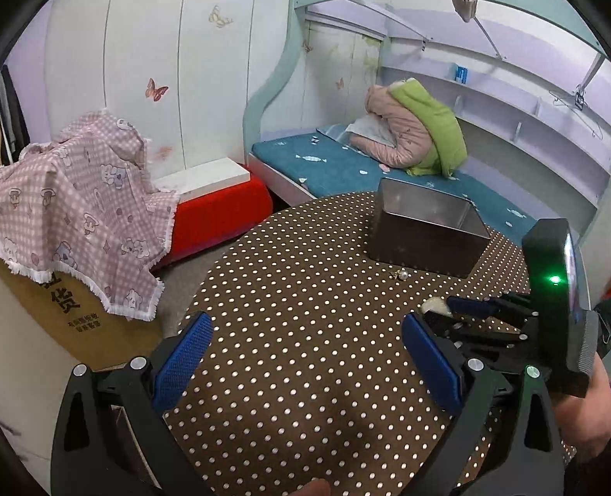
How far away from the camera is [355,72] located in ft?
4.613

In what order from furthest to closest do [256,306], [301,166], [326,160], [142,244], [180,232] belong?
[326,160]
[301,166]
[180,232]
[142,244]
[256,306]

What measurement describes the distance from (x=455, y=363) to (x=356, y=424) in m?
0.120

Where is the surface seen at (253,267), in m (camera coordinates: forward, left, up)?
(0.258, 0.057, -0.021)

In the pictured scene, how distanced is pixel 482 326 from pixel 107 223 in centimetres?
90.3

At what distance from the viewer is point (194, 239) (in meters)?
1.093

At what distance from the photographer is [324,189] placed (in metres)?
0.979

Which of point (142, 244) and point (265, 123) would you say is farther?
point (265, 123)

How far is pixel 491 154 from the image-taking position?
1138 mm

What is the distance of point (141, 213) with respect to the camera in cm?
77.0

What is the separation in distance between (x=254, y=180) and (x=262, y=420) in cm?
116.2

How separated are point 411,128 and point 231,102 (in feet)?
3.280

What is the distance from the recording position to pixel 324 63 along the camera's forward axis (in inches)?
48.86

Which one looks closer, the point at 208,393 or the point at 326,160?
the point at 208,393

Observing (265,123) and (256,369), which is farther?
(265,123)

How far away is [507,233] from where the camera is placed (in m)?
0.849

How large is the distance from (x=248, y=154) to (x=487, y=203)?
146.0 centimetres

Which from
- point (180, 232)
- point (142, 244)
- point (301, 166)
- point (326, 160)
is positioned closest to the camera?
point (142, 244)

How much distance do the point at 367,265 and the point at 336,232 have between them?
67mm

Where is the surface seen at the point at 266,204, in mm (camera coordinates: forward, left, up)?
(1270, 211, 234)

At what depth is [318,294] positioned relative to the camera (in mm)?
237

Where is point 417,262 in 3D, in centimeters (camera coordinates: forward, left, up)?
(26.2, -13.4, -1.7)

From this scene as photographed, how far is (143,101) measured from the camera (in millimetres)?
804
